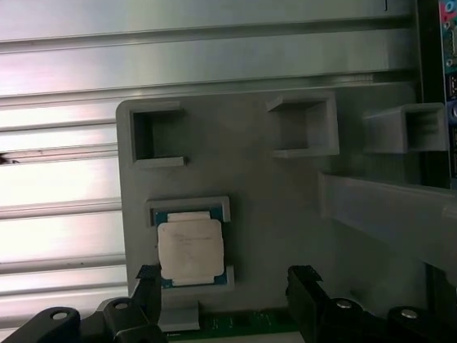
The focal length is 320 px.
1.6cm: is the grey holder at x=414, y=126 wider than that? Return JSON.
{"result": true}

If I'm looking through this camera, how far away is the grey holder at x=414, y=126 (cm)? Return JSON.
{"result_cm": 21.0}

